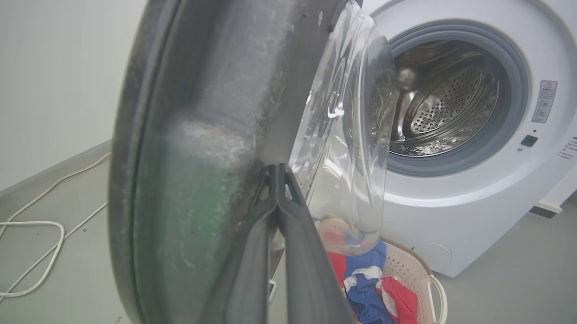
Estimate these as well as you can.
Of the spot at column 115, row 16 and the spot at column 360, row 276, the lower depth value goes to the spot at column 360, row 276.
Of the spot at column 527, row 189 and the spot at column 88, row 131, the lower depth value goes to the spot at column 527, row 189.
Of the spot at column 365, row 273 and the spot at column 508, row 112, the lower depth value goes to the spot at column 508, row 112.
